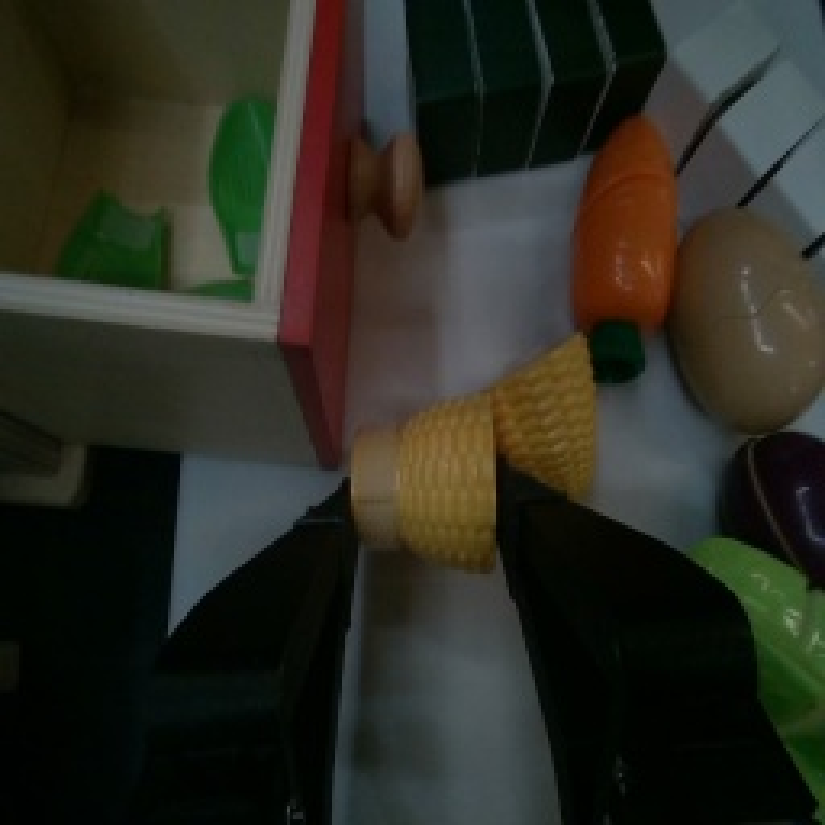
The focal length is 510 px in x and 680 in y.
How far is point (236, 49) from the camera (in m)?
0.177
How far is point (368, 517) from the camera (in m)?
0.131
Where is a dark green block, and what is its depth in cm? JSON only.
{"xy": [449, 107], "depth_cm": 16.5}
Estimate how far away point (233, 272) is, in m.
0.179
